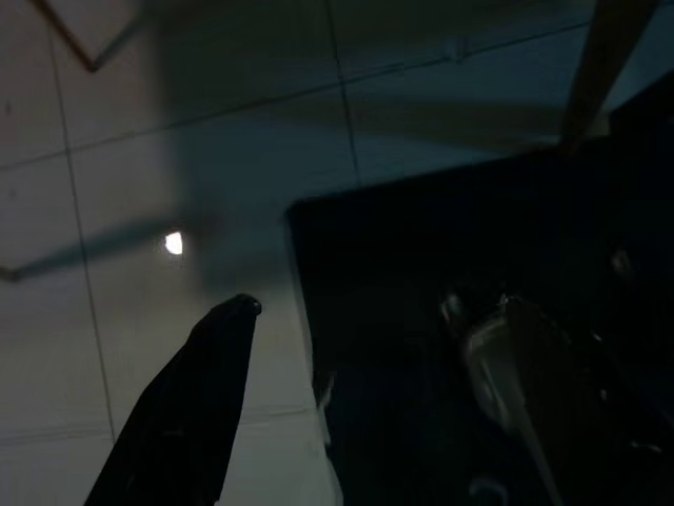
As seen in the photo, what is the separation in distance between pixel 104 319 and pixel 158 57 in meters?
0.53

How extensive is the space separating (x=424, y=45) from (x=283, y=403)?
0.68 metres

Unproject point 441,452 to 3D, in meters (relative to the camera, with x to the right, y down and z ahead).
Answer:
(0.163, 0.336, 0.711)

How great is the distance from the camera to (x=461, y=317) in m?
0.71

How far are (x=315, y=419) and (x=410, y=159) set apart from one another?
0.48 m

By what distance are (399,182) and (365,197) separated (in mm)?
64

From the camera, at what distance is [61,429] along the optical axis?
85.1 cm

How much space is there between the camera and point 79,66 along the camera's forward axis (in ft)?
2.83

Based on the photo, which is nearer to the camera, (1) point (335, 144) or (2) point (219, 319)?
(2) point (219, 319)

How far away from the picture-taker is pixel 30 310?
866 mm

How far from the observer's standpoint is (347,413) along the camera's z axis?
0.75 m

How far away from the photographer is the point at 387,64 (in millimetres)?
754

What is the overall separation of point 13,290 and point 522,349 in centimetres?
106.5

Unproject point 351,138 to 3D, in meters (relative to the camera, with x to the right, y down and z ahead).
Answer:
(0.013, -0.201, 0.761)

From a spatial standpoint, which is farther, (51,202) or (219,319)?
(51,202)

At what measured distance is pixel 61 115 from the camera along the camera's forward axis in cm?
86.7

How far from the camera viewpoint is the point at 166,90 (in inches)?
32.99

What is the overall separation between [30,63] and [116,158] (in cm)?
28.3

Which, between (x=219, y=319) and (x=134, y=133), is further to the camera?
(x=134, y=133)

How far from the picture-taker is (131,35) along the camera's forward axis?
0.85 m

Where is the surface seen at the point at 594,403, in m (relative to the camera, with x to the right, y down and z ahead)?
(0.043, 0.026, 0.072)
